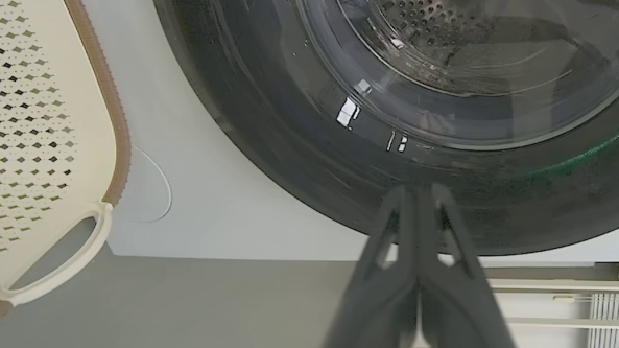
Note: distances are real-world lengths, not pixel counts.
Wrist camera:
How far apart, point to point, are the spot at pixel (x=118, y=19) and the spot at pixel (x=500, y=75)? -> approximately 0.322 meters
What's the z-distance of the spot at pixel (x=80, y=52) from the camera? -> approximately 0.457 meters
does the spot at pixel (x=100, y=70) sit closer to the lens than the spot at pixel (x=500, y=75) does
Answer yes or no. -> no
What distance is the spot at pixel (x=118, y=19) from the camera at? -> approximately 0.458 meters
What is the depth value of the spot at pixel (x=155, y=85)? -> approximately 0.489 meters
